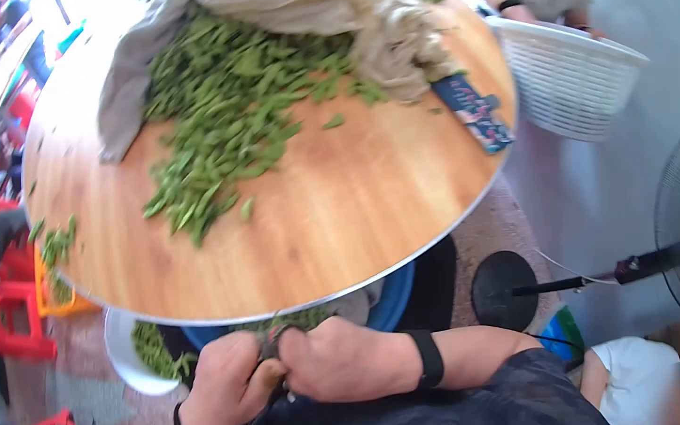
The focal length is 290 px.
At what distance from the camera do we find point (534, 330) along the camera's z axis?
1.014m

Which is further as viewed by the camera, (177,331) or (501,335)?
(177,331)

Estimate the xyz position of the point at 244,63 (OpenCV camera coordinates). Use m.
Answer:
(-0.138, -0.211, 0.352)

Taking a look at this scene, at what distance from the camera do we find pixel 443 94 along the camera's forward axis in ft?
1.389

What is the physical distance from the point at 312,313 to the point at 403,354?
0.933 feet

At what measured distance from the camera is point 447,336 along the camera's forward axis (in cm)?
25.9

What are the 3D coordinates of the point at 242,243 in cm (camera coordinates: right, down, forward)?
(-11.2, 3.3, 31.4)

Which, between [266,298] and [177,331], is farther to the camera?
[177,331]

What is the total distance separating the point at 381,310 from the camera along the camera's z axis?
1.488 ft

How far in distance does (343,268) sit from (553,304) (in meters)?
1.348

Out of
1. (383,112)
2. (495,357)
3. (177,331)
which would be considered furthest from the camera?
(177,331)

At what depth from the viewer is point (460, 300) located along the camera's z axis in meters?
1.065

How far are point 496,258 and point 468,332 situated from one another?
40.12 inches

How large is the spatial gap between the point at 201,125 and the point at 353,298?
0.365 metres

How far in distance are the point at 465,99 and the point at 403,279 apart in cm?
31.6

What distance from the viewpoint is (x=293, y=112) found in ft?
1.223

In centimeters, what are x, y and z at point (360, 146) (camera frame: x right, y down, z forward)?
(2.7, -8.8, 37.7)

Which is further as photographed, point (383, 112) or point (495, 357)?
point (383, 112)

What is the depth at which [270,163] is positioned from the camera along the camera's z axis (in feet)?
1.146

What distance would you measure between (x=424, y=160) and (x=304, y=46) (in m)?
0.255

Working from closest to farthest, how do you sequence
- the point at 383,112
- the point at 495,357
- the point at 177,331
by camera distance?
the point at 495,357
the point at 383,112
the point at 177,331

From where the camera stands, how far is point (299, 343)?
0.212m

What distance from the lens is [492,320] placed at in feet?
3.519
